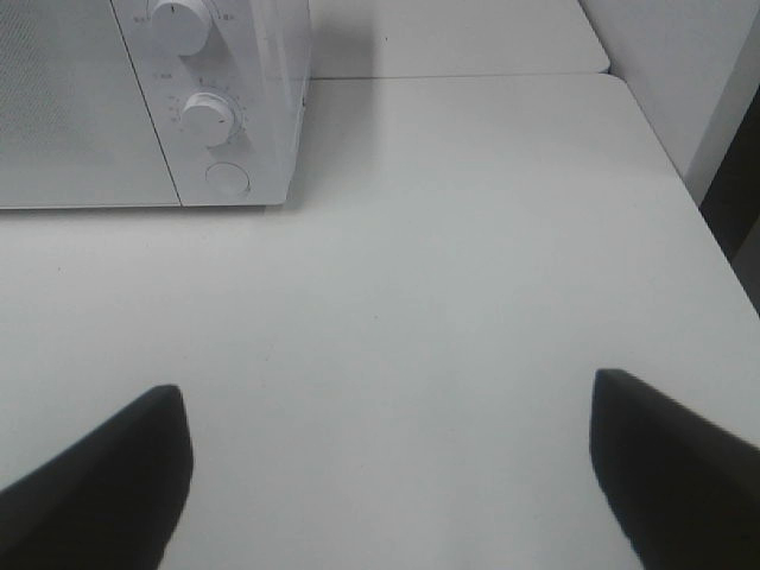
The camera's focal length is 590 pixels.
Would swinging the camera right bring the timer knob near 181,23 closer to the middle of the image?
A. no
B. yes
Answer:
A
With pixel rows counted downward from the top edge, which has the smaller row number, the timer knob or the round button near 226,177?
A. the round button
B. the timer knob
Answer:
B
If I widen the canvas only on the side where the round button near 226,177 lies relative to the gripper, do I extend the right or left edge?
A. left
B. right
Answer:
A
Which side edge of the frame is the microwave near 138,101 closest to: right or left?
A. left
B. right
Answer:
A
